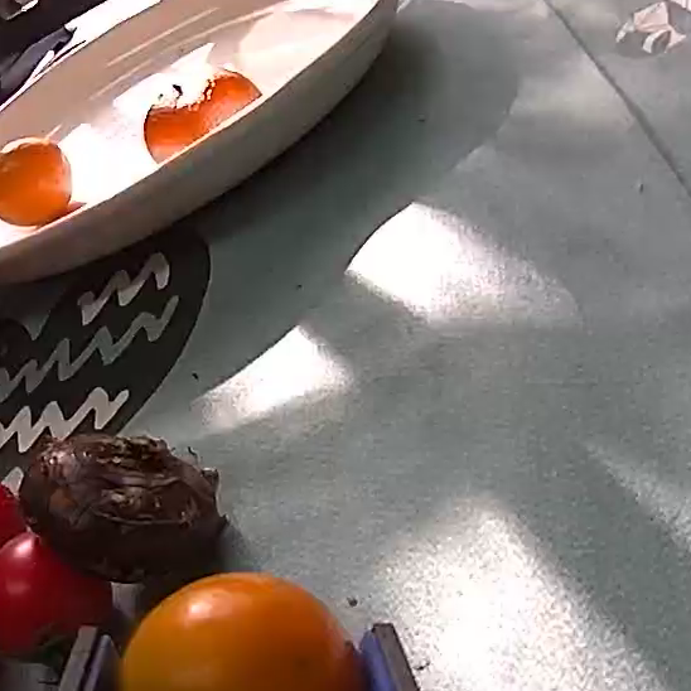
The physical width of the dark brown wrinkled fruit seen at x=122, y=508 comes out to 44 mm.
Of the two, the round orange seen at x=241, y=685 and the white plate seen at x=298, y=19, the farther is the white plate.
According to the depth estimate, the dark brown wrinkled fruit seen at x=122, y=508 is 155 mm from the camera.
